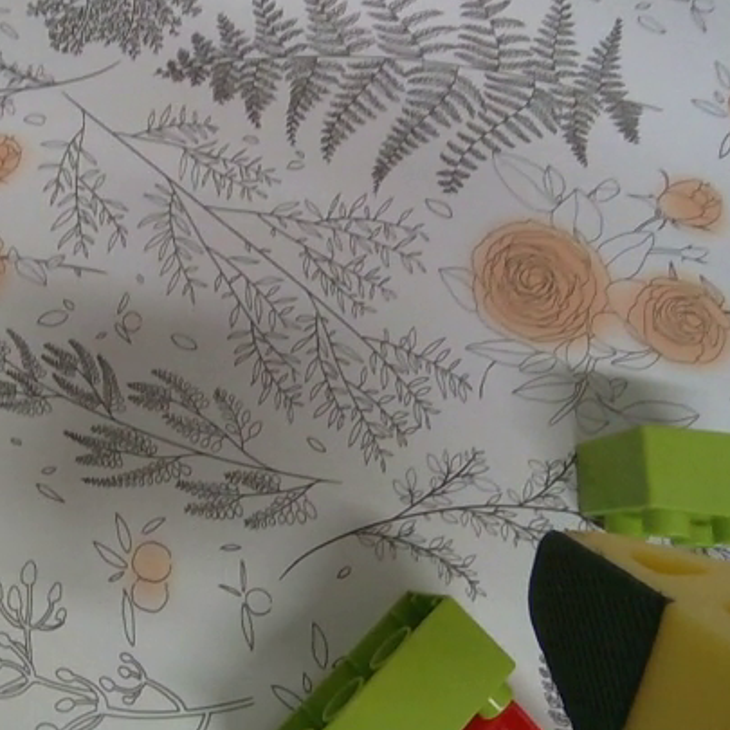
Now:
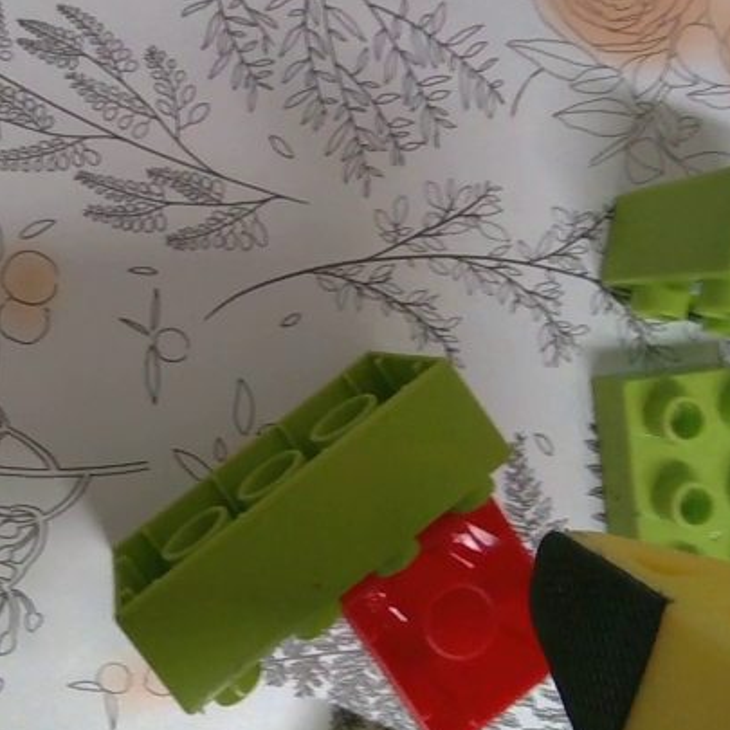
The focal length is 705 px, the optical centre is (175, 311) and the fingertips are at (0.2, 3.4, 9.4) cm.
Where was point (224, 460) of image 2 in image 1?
[310, 691]
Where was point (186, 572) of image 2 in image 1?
out of view
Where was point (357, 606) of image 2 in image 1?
out of view
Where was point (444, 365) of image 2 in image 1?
[451, 599]
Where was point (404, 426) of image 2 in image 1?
[431, 650]
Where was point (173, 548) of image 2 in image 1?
out of view
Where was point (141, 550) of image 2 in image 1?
out of view
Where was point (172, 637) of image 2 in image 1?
out of view
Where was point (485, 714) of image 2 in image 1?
out of view
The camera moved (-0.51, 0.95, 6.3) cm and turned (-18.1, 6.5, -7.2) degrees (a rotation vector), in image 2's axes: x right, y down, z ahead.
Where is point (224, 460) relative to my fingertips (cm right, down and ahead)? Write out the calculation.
Same point in image 1: (310, 691)
Lens distortion: small, but the point shifts too little to triangulate reliably
Depth: about 13.5 cm
Right of the camera = (x - centre x) * depth / focal length = (224 - 175) * 13.5 / 705 = 0.9 cm
Down from the camera = (y - centre y) * depth / focal length = (460 - 311) * 13.5 / 705 = 2.9 cm
From the fingertips = (right, down, depth) - fingertips = (0.9, 2.9, 13.5) - (0.2, 3.4, 9.4) = (0.7, -0.5, 4.1) cm
Between the fingers? no
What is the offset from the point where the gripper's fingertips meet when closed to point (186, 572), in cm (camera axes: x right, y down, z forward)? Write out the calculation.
Same point in image 1: out of view, so can't triangulate
Depth: about 10.4 cm
Right of the camera = (x - centre x) * depth / focal length = (186 - 175) * 10.4 / 705 = 0.2 cm
Down from the camera = (y - centre y) * depth / focal length = (572 - 311) * 10.4 / 705 = 3.9 cm
From the fingertips = (right, down, depth) - fingertips = (0.2, 3.9, 10.4) - (0.2, 3.4, 9.4) = (0.0, 0.5, 1.0) cm
Between the fingers? maybe
